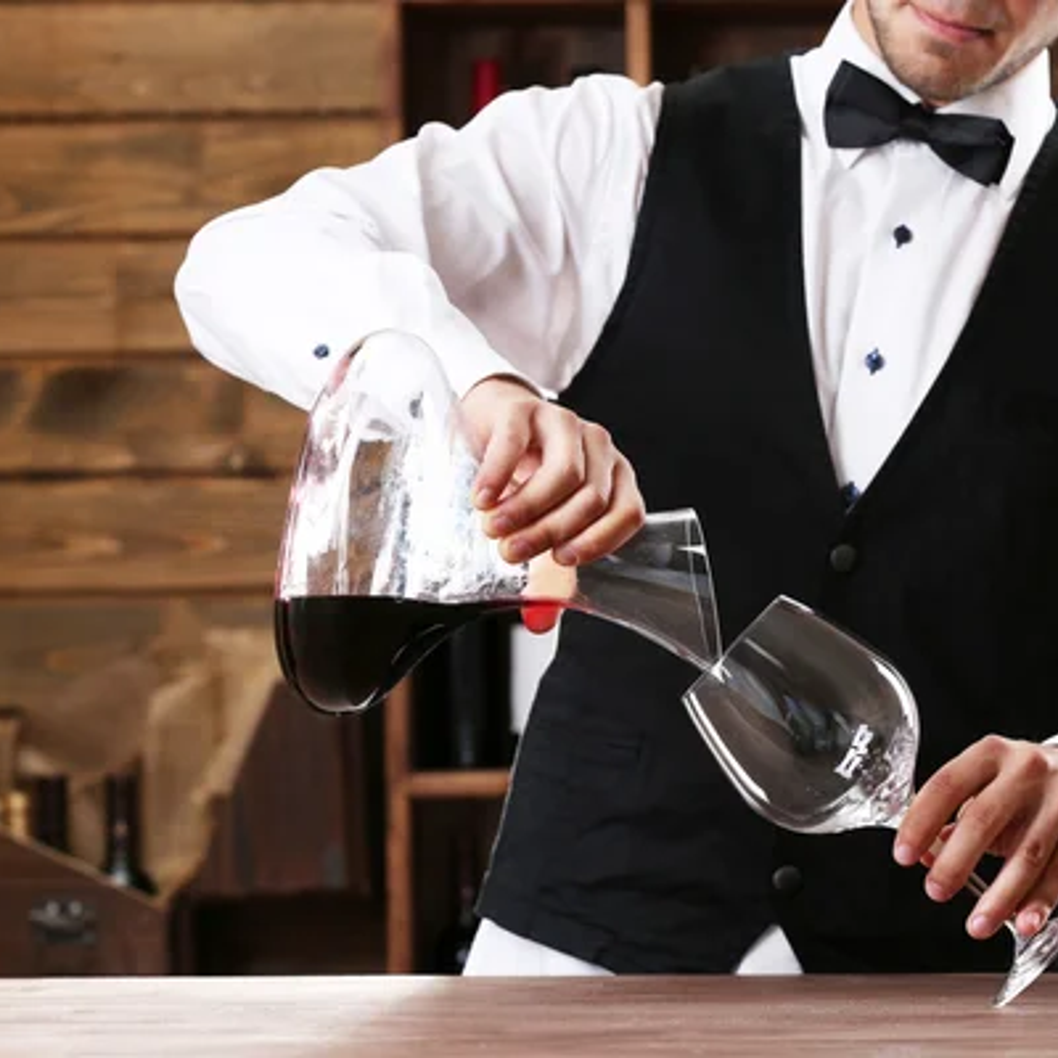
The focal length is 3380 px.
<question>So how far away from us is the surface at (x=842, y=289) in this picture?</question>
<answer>About 2.29 m from the camera.</answer>
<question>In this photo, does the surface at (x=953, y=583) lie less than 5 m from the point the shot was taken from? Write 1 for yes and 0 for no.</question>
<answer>1</answer>
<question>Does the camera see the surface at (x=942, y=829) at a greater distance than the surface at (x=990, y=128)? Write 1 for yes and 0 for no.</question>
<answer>0</answer>
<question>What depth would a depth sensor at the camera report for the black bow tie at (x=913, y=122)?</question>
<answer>About 2.29 m from the camera.</answer>
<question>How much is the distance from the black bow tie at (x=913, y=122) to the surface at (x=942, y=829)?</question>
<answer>My estimate is 0.67 m.</answer>
